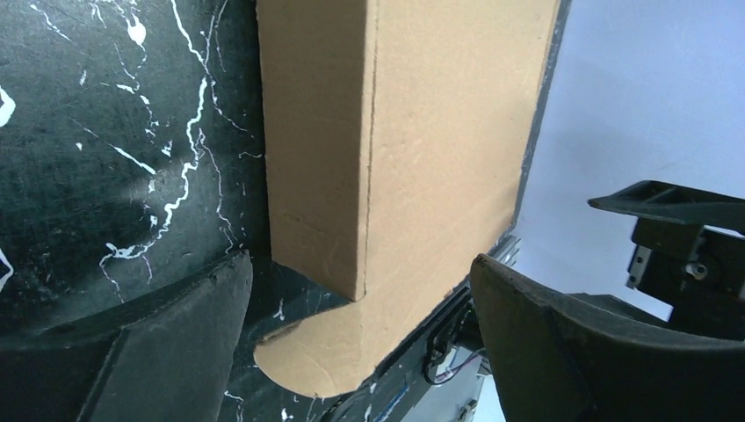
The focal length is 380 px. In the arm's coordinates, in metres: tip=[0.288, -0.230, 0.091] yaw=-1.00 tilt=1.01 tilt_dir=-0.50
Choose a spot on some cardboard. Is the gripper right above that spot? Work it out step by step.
Cardboard: pixel (401, 79)
Spot straight below the gripper: (239, 212)
Error right in the image ≈ 0.041 m
Error up in the image ≈ 0.063 m
Image right, in the arm's axes = (cos(yaw), sin(yaw)) = (cos(-1.00), sin(-1.00)) = (0.540, -0.841)
Image up, in the arm's axes = (-sin(yaw), cos(yaw)) = (0.841, 0.540)
Move = error right × image right + error up × image up = 0.041 × (0.540, -0.841) + 0.063 × (0.841, 0.540) = (0.075, 0.000) m
Target = tip + move = (0.288, -0.230) + (0.075, 0.000) = (0.363, -0.230) m
Distance to move = √(0.075² + 0.000²) = 0.075 m
Lined up (within 0.02 m)? 0.075 ≥ 0.02, so no
